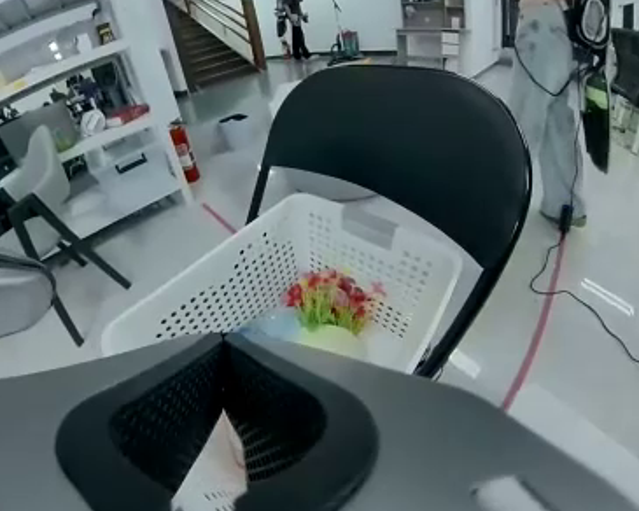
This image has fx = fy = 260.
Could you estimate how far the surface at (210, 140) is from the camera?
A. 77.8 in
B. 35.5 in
A
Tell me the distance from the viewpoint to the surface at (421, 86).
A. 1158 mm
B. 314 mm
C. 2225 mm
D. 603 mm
B
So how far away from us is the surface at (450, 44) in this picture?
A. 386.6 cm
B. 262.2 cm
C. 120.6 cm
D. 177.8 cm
B
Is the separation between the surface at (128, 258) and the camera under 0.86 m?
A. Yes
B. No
B
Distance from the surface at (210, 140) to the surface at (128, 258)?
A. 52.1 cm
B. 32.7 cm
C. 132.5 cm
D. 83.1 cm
C
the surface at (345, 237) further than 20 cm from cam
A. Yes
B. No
A
